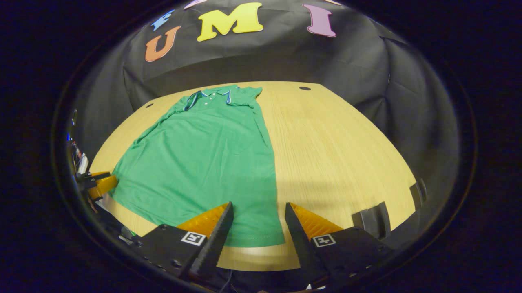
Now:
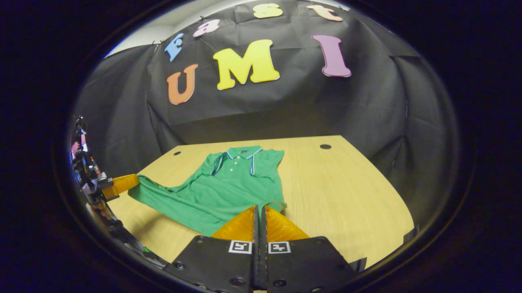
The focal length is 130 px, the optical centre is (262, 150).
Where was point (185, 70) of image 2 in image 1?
[167, 32]
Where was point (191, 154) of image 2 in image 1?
[164, 102]
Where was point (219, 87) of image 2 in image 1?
[199, 39]
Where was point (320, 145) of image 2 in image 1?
[299, 87]
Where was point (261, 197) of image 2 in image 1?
[238, 121]
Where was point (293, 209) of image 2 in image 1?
[277, 130]
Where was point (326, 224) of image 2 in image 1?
[318, 145]
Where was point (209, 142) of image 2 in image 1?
[183, 91]
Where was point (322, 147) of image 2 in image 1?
[301, 88]
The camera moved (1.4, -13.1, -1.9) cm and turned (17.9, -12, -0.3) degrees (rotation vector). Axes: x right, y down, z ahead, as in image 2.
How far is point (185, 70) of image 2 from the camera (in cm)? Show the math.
In image 1: (167, 32)
Lens distortion: too large to triangulate
Estimated depth: about 59.2 cm
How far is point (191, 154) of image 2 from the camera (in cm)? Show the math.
In image 1: (164, 102)
Lens distortion: too large to triangulate
Estimated depth: about 67.4 cm
